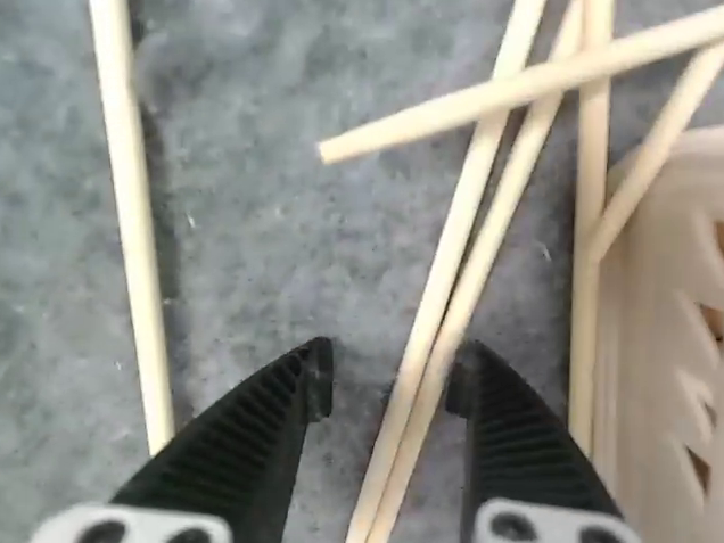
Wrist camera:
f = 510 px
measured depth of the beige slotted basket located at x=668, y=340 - 9.9 cm
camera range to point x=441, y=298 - 11.9 cm
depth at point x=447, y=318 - 12.1 cm
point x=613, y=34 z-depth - 10.9 cm
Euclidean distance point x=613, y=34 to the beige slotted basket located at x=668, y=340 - 6.5 cm
